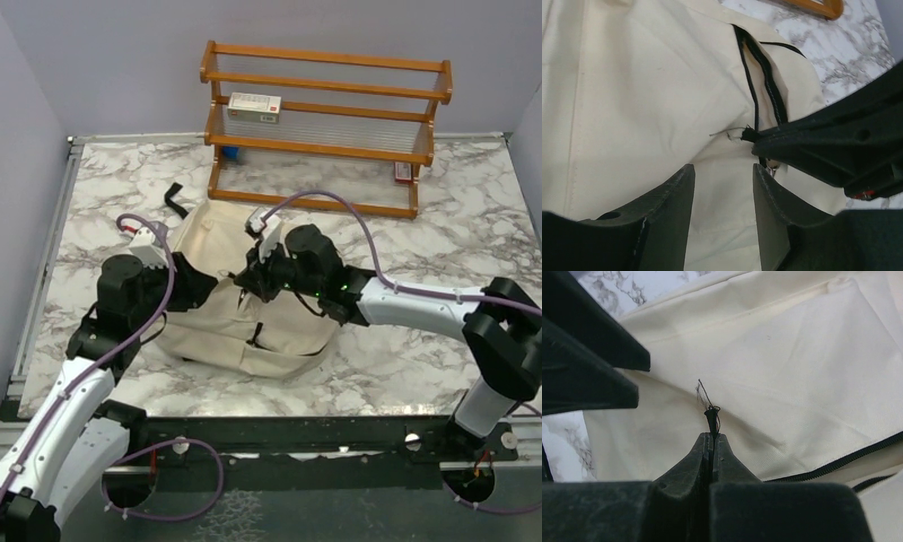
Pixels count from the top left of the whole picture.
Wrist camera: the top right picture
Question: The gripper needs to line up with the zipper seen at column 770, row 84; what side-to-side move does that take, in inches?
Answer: right: 2 in

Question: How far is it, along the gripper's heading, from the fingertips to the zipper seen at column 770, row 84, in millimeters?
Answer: 148 mm

